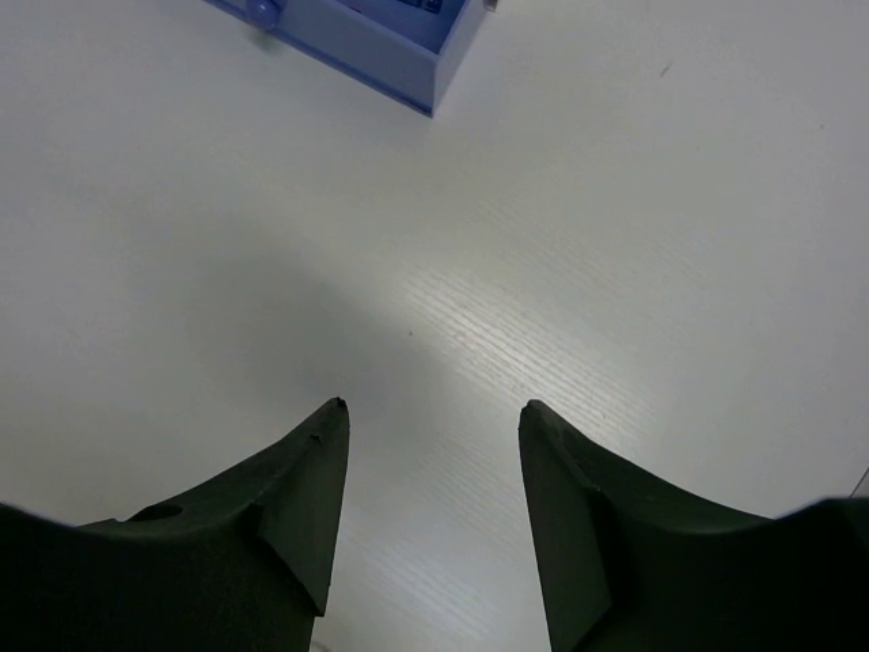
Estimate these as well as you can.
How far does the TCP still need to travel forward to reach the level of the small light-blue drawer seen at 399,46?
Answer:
215 millimetres
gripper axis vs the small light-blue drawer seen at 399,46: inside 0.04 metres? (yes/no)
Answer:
Yes
